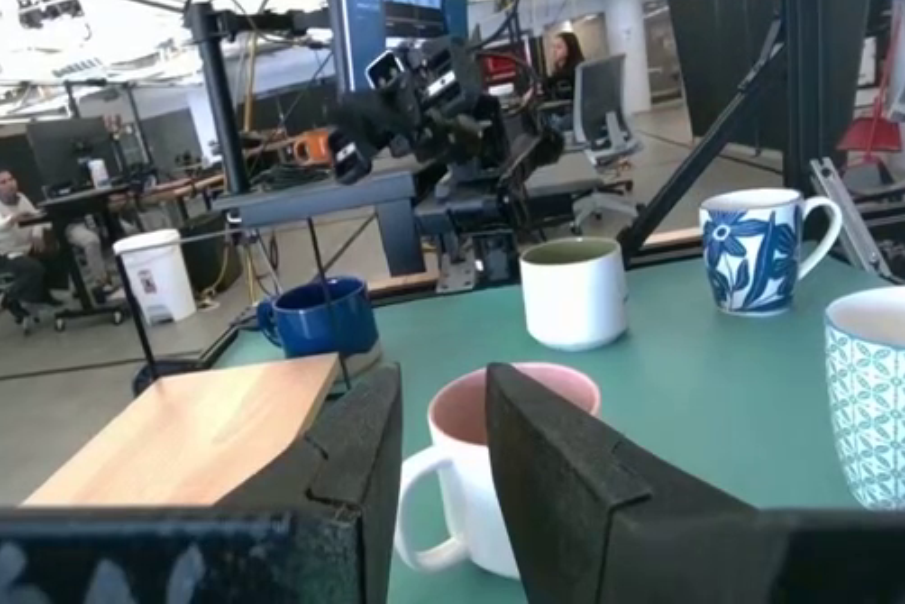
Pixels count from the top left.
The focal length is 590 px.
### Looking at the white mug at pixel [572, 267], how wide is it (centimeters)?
Roughly 9.6 centimeters

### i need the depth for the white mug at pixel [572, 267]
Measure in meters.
Roughly 0.538 meters

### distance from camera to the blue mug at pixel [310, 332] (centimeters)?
Roughly 60.1 centimeters

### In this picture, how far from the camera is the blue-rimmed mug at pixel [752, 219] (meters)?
Roughly 0.513 meters

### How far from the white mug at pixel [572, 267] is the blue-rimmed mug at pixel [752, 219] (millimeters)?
Roughly 161 millimeters

